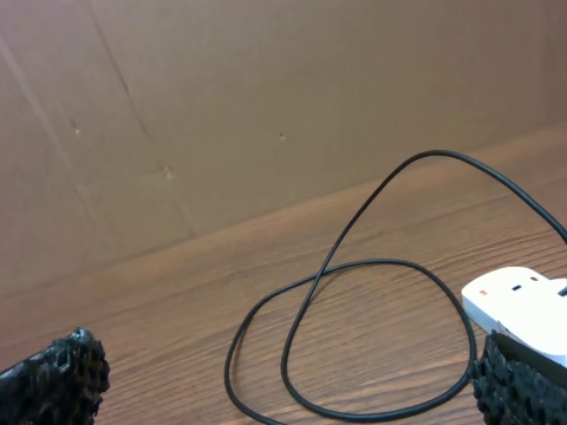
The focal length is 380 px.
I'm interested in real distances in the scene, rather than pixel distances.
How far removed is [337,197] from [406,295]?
0.264 m

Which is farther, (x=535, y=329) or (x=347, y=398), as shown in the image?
(x=347, y=398)

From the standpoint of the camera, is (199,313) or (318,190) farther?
(318,190)

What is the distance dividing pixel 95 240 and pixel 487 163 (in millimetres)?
631

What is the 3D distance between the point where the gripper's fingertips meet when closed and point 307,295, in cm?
31.5

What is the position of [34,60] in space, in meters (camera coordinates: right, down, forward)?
(-0.348, -0.213, 0.546)

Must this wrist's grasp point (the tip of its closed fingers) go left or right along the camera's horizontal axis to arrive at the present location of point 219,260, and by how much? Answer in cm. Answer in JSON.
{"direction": "left", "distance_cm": 9.5}

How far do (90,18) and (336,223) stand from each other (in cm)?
43.7

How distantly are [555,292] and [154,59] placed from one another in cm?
54.6

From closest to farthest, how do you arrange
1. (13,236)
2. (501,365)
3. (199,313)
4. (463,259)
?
(501,365)
(463,259)
(199,313)
(13,236)

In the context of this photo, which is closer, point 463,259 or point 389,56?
point 463,259

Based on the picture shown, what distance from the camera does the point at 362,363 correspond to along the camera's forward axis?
1.027 feet

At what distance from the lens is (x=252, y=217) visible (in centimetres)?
64.5

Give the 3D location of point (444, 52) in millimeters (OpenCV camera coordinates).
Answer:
(237, -235, 551)

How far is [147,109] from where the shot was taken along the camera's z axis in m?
0.574

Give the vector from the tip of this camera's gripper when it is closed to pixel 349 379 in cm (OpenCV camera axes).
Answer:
(4.9, 9.9, 20.9)

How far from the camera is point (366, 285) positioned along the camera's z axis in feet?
1.298

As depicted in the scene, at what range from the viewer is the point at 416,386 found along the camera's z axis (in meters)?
0.278

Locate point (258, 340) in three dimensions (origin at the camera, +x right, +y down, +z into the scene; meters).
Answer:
(-0.025, 0.127, 0.380)

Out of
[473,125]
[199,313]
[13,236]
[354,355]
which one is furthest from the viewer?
[13,236]

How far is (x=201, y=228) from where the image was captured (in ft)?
2.136

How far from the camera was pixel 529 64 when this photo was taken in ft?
1.842

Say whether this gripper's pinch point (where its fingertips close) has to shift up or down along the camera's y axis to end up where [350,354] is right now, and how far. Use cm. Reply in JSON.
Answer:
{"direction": "down", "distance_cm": 8.7}

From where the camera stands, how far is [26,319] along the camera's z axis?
602 mm

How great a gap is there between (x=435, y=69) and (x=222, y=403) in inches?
20.58

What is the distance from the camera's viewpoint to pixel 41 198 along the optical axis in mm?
624

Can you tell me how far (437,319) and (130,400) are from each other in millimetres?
294
